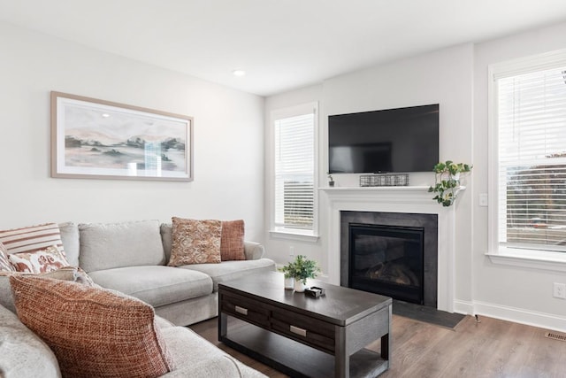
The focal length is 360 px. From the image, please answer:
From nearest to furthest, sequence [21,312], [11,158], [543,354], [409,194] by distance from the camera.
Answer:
[21,312]
[543,354]
[11,158]
[409,194]

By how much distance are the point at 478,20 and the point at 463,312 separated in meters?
2.63

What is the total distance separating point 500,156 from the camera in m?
3.38

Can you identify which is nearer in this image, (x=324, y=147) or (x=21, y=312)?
(x=21, y=312)

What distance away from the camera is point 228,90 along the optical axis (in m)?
4.85

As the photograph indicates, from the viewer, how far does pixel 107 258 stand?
10.6ft

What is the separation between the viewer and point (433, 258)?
3621 millimetres

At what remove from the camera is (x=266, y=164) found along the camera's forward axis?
5348 millimetres

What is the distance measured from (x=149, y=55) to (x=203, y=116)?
3.31 ft

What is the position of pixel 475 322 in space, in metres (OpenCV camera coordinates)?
(1.73, 1.20, 3.24)

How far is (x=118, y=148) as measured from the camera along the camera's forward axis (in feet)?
12.3

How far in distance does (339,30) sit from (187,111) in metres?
2.09

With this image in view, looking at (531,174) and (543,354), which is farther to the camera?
(531,174)

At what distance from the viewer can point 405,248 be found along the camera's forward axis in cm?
384

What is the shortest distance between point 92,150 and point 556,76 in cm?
432

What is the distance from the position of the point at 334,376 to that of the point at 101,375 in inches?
57.3

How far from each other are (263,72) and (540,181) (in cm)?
302

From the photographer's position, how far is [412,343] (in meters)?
2.77

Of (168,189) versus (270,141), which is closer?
(168,189)

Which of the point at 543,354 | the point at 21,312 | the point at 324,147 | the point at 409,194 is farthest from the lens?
the point at 324,147

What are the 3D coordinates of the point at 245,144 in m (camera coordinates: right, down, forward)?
(-0.53, -0.62, 5.08)

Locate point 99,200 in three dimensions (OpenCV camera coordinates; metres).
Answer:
(-1.84, 0.12, 3.61)

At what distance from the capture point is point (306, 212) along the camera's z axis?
16.1 ft
